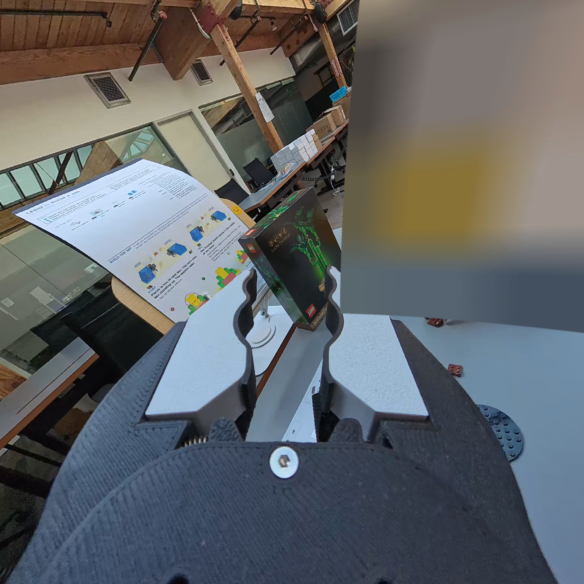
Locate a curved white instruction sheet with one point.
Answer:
(132, 227)

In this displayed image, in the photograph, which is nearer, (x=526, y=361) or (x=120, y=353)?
(x=526, y=361)

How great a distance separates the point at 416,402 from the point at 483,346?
0.391 meters

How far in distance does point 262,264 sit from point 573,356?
0.465 m

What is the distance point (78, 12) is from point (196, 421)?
5.087 metres

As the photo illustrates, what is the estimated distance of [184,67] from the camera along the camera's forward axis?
427.2 cm

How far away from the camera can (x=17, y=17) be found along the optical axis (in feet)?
8.551

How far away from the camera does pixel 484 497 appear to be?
1.89 inches

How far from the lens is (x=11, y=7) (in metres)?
2.493

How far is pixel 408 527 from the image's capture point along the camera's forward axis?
42mm

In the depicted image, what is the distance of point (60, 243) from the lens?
3.194 meters

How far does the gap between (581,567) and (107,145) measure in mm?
5171

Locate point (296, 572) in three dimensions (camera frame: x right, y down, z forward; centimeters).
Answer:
(0.1, 4.3, 3.8)

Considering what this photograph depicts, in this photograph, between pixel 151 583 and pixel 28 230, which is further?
pixel 28 230

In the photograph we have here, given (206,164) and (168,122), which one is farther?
(206,164)

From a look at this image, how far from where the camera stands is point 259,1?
4548 mm

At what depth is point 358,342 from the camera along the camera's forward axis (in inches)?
3.29

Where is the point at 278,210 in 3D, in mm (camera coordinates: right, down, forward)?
(-27, -164, 495)
